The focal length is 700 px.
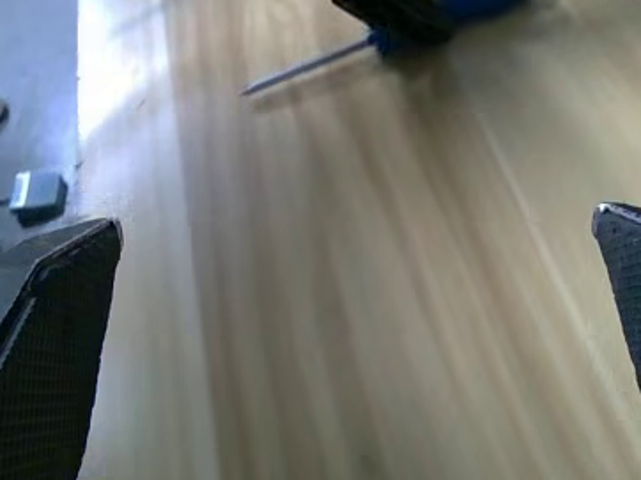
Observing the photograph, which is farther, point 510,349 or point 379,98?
point 379,98

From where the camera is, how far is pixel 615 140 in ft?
0.967

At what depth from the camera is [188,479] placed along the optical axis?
0.247 meters

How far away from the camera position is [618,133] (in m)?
0.296

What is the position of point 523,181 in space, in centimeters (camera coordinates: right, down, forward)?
(8.4, -2.5, 29.1)

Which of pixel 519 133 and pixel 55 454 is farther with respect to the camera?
pixel 519 133

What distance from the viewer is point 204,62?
360 millimetres

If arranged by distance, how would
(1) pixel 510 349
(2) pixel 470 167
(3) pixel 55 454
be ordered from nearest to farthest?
1. (3) pixel 55 454
2. (1) pixel 510 349
3. (2) pixel 470 167

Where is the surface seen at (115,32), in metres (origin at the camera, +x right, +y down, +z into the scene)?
(-0.117, -0.119, 0.387)

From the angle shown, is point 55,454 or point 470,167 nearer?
point 55,454

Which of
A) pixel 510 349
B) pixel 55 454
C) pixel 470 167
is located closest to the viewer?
pixel 55 454

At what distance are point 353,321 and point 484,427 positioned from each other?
0.060m

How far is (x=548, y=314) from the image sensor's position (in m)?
0.260

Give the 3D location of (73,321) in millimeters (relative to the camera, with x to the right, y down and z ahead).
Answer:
(-29, 10, 83)

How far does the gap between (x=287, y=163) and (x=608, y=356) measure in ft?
0.502

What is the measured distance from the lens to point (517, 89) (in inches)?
12.53

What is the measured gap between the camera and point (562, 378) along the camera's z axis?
24.7cm

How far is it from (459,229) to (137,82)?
0.619 ft

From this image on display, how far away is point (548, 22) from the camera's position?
337 millimetres

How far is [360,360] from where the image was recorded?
26.1 centimetres

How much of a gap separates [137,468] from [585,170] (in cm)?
20.9

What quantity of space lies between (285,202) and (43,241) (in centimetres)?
21.8

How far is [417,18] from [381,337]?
0.499ft
